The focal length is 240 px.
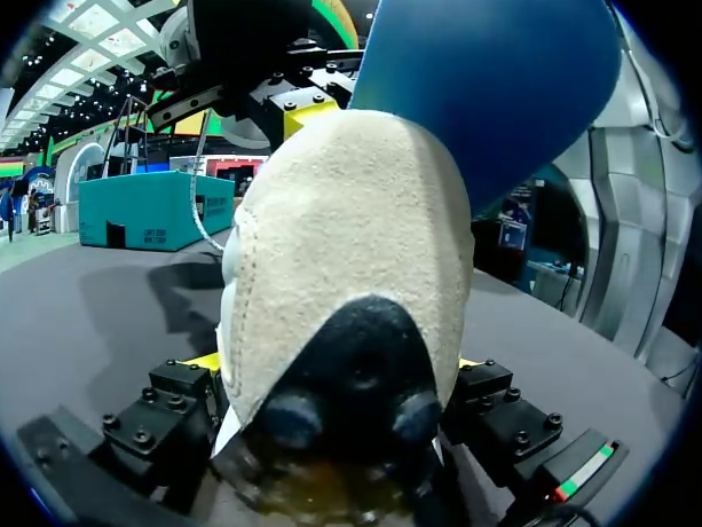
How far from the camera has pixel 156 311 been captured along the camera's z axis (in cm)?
16.0

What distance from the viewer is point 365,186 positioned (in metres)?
0.056

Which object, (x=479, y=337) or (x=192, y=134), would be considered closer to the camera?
(x=479, y=337)

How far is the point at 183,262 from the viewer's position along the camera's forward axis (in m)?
0.295

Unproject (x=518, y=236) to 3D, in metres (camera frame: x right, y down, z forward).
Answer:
(3.664, -0.590, 4.370)

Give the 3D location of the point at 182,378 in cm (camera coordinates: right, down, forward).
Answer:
(-5.2, 3.6, 5.5)

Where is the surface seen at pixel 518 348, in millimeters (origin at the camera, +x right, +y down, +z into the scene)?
(154, 77, 174)

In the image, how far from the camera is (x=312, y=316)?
0.049 meters

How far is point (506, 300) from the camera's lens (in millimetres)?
302

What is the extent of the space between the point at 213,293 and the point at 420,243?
9.08 inches

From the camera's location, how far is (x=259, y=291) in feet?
0.168

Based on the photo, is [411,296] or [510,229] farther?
[510,229]

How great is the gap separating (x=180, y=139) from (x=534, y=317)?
6.102 metres

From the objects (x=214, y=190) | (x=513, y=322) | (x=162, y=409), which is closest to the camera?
(x=162, y=409)

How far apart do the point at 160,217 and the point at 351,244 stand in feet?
1.382

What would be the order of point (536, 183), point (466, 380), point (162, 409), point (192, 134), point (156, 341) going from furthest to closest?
1. point (192, 134)
2. point (536, 183)
3. point (156, 341)
4. point (466, 380)
5. point (162, 409)

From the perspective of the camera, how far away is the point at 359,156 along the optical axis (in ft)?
0.185

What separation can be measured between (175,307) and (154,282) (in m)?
0.081

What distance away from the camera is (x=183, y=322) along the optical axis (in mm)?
157

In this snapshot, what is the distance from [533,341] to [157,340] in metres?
0.328

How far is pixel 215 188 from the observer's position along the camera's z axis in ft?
1.626

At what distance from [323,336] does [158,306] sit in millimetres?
209

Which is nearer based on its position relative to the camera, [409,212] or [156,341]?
[409,212]
